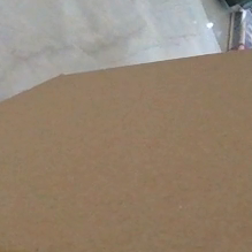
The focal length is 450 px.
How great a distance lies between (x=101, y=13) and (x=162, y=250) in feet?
1.00

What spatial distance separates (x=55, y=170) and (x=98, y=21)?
255 millimetres

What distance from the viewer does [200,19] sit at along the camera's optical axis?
0.48 metres

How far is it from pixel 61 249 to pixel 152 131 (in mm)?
50

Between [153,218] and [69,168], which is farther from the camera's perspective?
[69,168]

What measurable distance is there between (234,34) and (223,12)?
0.113 feet

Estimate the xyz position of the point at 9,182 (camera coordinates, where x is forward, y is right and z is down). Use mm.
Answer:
(110, -28, 14)

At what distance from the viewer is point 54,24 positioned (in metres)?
0.31

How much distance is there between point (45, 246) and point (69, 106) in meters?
0.09

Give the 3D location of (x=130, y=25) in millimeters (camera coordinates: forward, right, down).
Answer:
(378, 4, -82)

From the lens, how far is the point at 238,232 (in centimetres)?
6.8

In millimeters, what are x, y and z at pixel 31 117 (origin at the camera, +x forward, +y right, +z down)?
(162, -34, -3)

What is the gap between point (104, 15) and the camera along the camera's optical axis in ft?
1.17

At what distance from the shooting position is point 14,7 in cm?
28.9

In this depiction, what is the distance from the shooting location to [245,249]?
64 mm

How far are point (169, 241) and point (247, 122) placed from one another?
47 millimetres

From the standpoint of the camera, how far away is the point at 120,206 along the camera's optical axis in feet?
0.28

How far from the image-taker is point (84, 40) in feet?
1.08

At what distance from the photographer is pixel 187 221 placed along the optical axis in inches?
2.94
